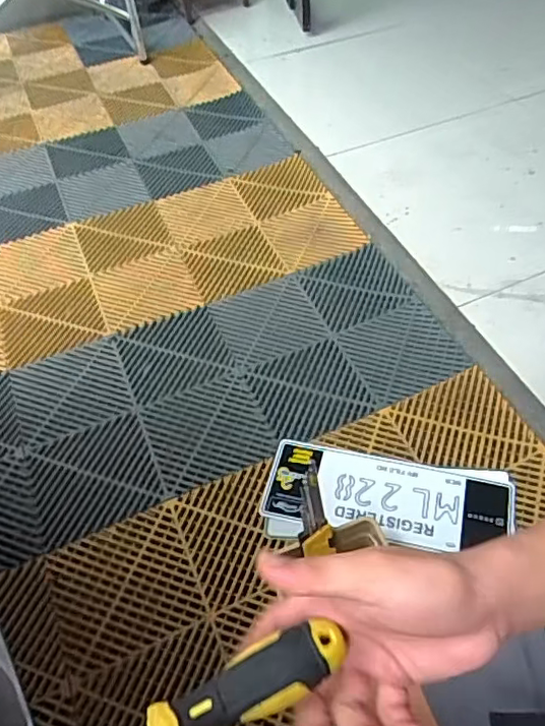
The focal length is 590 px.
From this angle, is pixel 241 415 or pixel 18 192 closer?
pixel 241 415

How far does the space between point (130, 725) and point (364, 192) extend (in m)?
1.092

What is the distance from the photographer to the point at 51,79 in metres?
1.787

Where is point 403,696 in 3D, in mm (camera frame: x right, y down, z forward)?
(75, 190, 327)

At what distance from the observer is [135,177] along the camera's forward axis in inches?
58.28

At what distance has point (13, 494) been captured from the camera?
96.6 cm

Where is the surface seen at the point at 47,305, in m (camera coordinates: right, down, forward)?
(-0.453, -0.116, 1.233)

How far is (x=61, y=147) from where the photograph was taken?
1557mm

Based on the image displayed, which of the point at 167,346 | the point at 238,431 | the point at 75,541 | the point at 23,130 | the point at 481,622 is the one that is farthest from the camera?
the point at 23,130

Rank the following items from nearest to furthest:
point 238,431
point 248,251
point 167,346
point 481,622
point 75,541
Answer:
point 481,622 → point 75,541 → point 238,431 → point 167,346 → point 248,251

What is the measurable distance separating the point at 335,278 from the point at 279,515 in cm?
52.6

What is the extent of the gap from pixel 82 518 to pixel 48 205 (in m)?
0.817

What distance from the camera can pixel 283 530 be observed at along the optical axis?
89.1 cm

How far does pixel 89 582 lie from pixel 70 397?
1.130 ft

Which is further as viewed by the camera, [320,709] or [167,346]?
[167,346]

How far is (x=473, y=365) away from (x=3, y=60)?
1734mm

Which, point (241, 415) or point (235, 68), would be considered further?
point (235, 68)

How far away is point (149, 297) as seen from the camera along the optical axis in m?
1.224

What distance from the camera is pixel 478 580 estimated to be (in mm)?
303

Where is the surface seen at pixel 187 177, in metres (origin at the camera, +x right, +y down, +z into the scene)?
(-0.206, -0.457, 1.466)

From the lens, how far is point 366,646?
0.338m

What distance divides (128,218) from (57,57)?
83.8 cm

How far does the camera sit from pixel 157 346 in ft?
3.740
